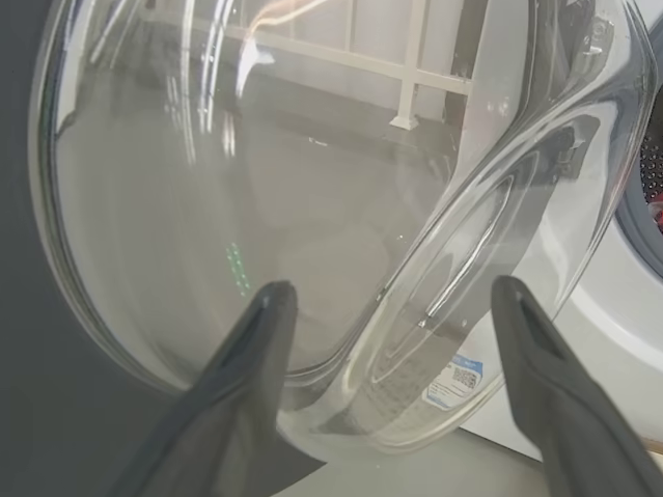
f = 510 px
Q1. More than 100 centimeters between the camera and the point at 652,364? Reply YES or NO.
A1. NO

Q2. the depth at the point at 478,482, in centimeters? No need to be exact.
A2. 62 centimeters

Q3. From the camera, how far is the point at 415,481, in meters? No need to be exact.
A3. 0.62 meters

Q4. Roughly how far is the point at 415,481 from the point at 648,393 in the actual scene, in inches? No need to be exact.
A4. 12 inches

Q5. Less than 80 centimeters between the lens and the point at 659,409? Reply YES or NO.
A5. YES

